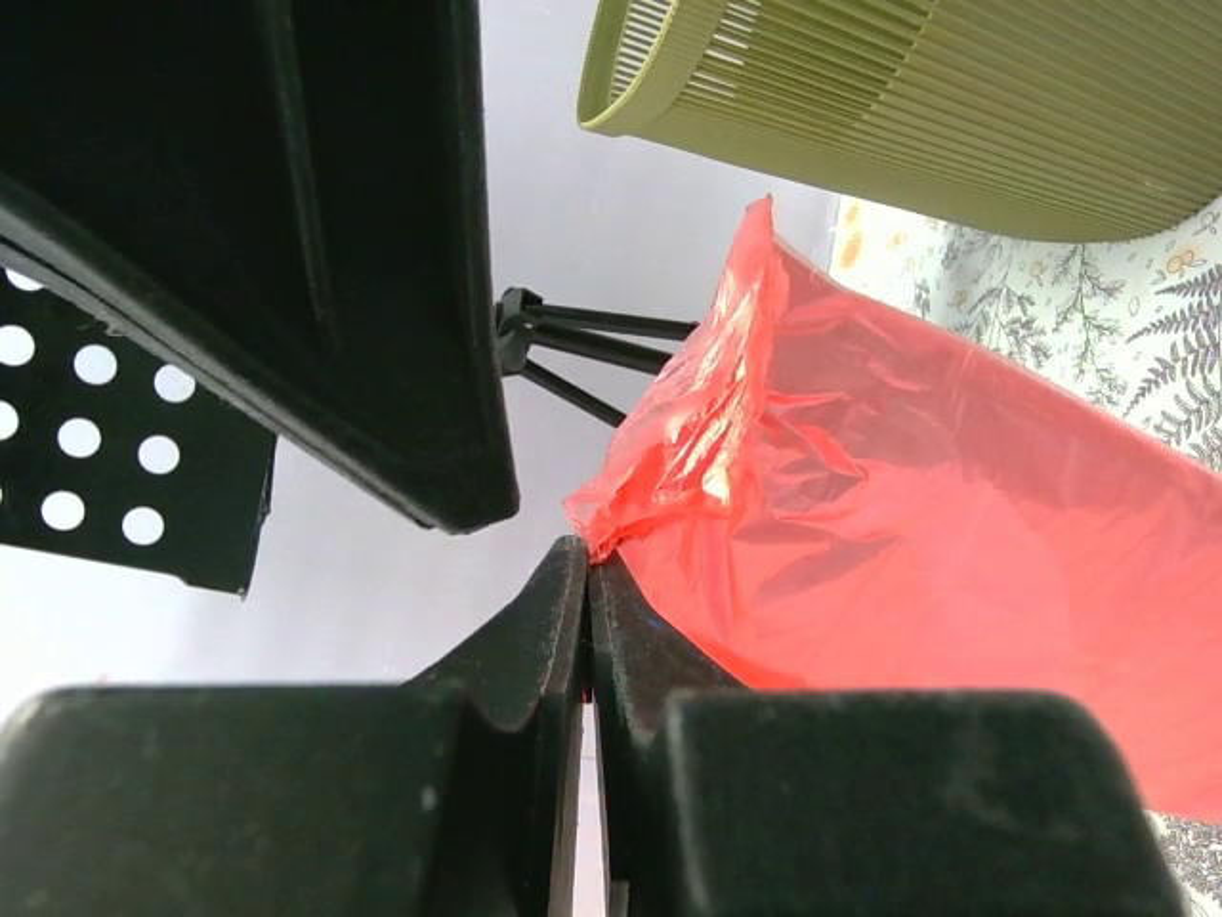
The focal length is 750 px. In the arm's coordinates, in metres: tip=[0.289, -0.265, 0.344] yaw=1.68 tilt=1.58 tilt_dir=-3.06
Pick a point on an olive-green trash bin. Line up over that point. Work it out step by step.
Olive-green trash bin: pixel (1033, 119)
Where the gripper would land: (713, 582)
Gap right in the picture ≈ 0.046 m
Gap up in the picture ≈ 0.261 m
Picture right, in the arm's axes = (cos(yaw), sin(yaw)) = (cos(1.68), sin(1.68)) = (-0.109, 0.994)
Picture up, in the arm's axes = (-sin(yaw), cos(yaw)) = (-0.994, -0.109)
Move = gap right * picture right + gap up * picture up = 0.046 * (-0.109, 0.994) + 0.261 * (-0.994, -0.109) = (-0.264, 0.017) m
Target = tip + move = (0.289, -0.265) + (-0.264, 0.017) = (0.025, -0.248) m
Length of the move = sqrt((-0.264)^2 + 0.017^2) = 0.265 m
Lined up before moving (within 0.02 m)? 0.265 >= 0.02, so no
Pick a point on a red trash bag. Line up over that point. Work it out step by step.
Red trash bag: pixel (854, 501)
Where the gripper would land: (713, 582)
Gap right in the picture ≈ 0.010 m
Gap up in the picture ≈ 0.025 m
Picture right, in the arm's axes = (cos(yaw), sin(yaw)) = (cos(1.68), sin(1.68)) = (-0.109, 0.994)
Picture up, in the arm's axes = (-sin(yaw), cos(yaw)) = (-0.994, -0.109)
Move = gap right * picture right + gap up * picture up = 0.010 * (-0.109, 0.994) + 0.025 * (-0.994, -0.109) = (-0.026, 0.007) m
Target = tip + move = (0.289, -0.265) + (-0.026, 0.007) = (0.263, -0.258) m
Length of the move = sqrt((-0.026)^2 + 0.007^2) = 0.027 m
Lined up before moving (within 0.02 m)? 0.027 >= 0.02, so no
